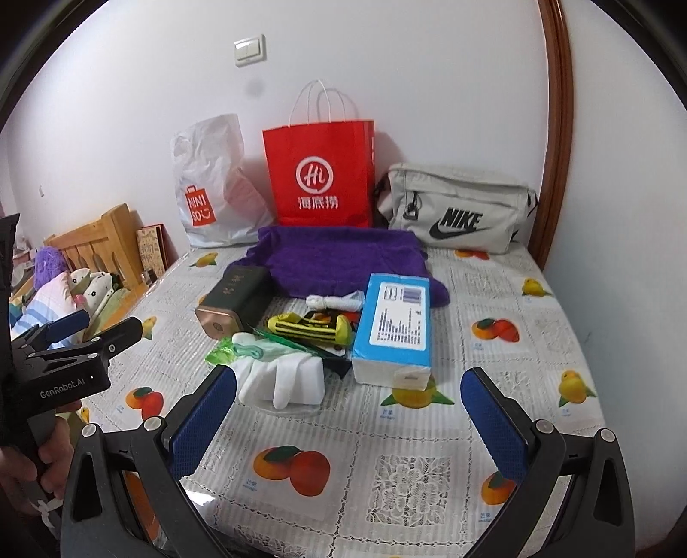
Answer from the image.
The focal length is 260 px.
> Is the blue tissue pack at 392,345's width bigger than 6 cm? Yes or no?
Yes
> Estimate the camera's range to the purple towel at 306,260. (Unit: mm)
545 mm
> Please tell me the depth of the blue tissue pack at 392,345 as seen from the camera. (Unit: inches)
11.4 in
